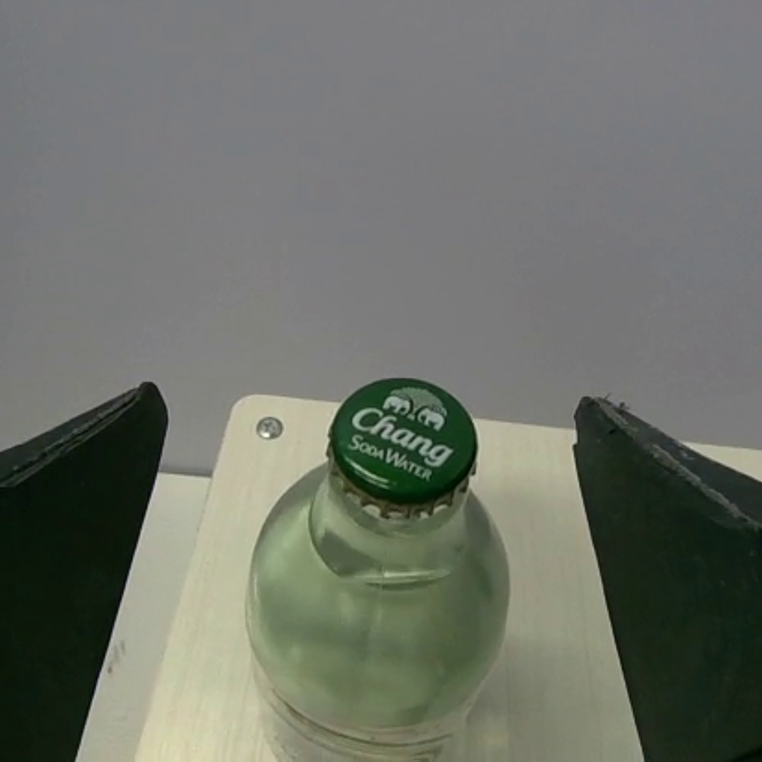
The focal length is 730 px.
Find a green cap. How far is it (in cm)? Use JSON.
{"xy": [401, 434], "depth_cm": 12.9}
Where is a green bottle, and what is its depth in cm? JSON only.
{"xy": [381, 569], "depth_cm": 14.1}
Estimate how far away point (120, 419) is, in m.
0.129
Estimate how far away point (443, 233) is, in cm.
48.2
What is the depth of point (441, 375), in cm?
57.9
